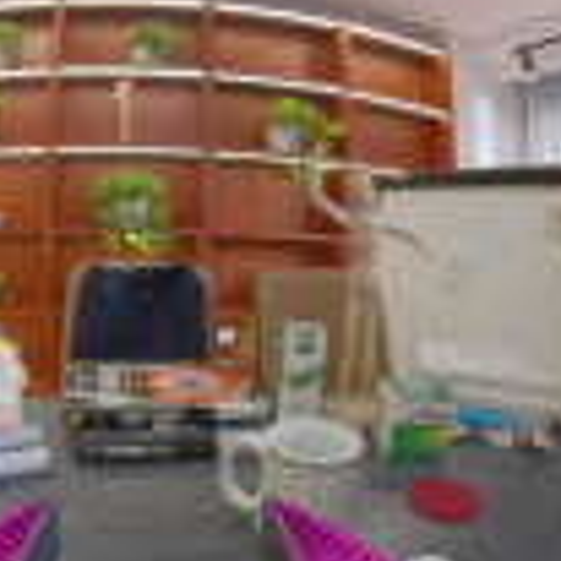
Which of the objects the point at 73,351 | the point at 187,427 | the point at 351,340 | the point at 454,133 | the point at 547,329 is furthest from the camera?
the point at 454,133

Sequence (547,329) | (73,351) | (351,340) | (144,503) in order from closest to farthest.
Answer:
(144,503) → (351,340) → (547,329) → (73,351)

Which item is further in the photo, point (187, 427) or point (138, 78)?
point (138, 78)

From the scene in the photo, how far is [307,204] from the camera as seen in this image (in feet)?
8.986

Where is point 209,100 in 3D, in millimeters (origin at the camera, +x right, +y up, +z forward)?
(-330, 948, 2366)

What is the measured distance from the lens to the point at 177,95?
246.0cm

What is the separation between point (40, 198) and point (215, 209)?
967 millimetres

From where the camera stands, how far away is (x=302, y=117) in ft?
7.856

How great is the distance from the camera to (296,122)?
241.0 centimetres

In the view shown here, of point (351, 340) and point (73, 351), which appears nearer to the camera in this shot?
point (351, 340)

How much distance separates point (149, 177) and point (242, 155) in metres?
0.502

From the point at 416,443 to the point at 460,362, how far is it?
19.2 cm

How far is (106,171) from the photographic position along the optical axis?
2408mm

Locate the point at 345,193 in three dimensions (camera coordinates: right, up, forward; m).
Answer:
(0.386, 0.490, 2.667)

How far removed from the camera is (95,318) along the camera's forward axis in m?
1.091

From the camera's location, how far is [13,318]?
232.8 centimetres

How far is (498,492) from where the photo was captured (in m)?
0.447

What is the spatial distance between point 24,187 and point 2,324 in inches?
30.83

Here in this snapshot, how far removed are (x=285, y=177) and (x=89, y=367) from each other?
87.17 inches

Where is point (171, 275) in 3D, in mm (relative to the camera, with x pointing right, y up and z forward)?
(-265, 15, 1146)

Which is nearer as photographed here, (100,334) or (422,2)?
(100,334)

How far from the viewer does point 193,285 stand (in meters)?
1.131

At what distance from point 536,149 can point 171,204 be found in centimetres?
243.9
